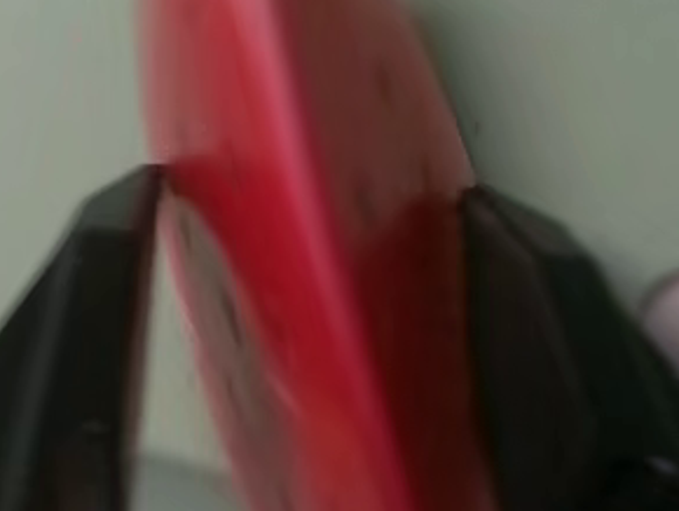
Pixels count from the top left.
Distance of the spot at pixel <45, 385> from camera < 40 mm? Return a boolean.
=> False
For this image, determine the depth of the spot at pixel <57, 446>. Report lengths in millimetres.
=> 81 mm
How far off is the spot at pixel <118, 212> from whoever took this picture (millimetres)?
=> 110 mm
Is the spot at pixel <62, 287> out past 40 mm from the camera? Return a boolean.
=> True
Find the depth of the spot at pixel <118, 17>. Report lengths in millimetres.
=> 156 mm
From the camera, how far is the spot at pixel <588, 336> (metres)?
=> 0.101 m
